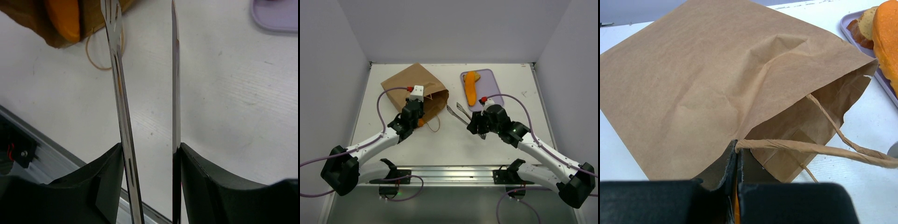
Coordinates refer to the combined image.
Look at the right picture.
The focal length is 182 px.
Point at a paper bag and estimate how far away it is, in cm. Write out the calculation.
Position in the image: (702, 84)
Opposite edges: (613, 128), (841, 39)
Size in the image = √((841 - 613)² + (128 - 39)²) = 245 px
Real size ≈ 29.3 cm
Depth = focal length × real size / size in the image = 182 × 29.3 / 245 = 21.8 cm
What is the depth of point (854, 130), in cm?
30.3
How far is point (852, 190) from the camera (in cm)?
26.5
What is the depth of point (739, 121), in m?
0.199
